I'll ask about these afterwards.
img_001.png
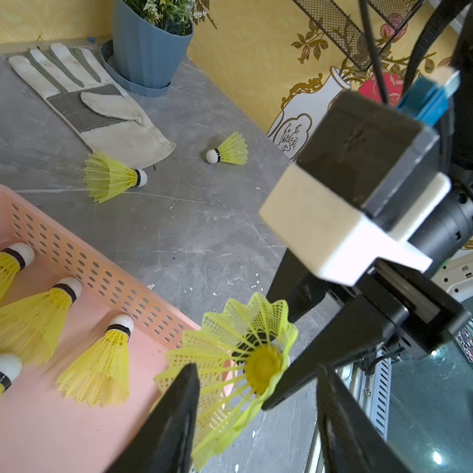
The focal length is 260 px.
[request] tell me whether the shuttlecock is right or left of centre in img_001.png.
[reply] left
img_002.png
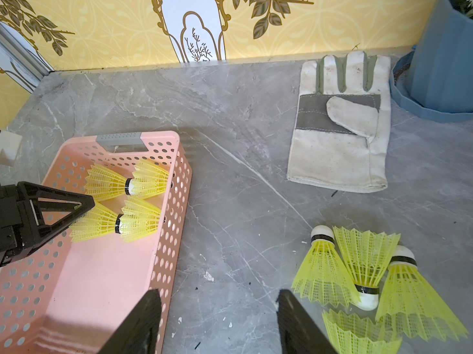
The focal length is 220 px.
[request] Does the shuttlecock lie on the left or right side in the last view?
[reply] right
